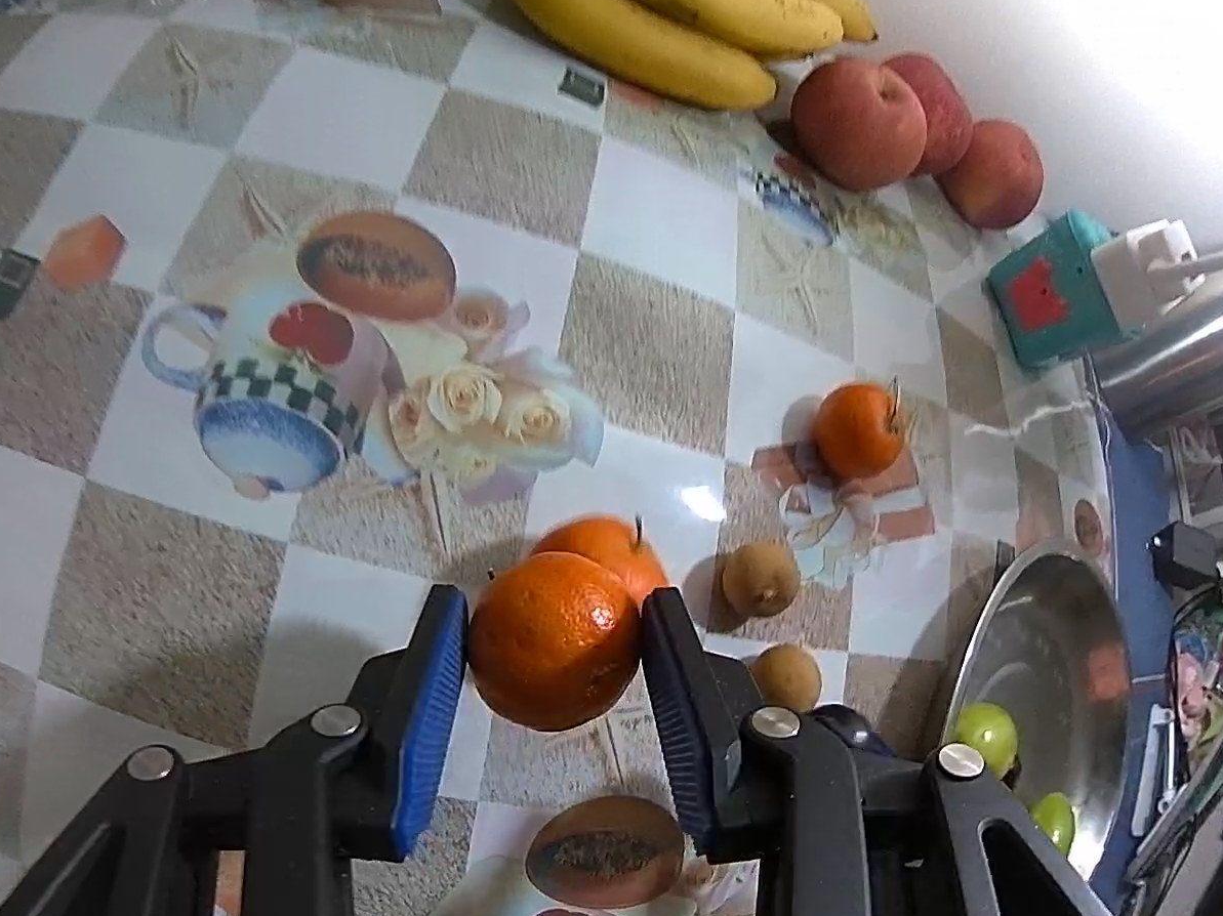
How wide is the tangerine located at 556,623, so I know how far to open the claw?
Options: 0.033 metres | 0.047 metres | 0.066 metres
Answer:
0.033 metres
